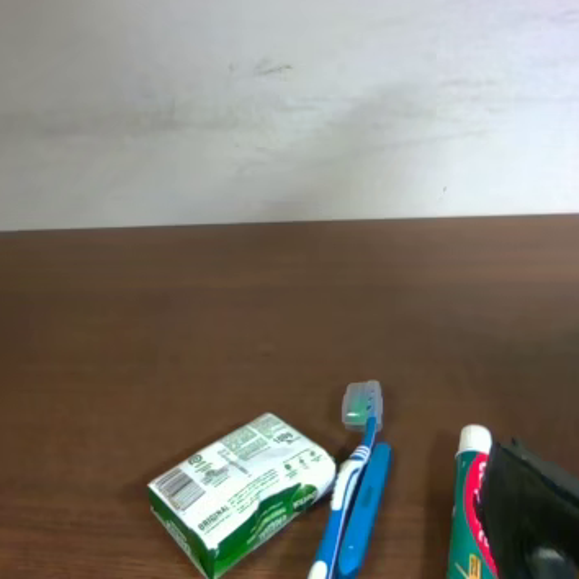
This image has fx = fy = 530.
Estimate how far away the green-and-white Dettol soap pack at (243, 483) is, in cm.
27.3
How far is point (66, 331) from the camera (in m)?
0.464
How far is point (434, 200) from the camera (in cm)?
59.5
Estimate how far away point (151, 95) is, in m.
0.579
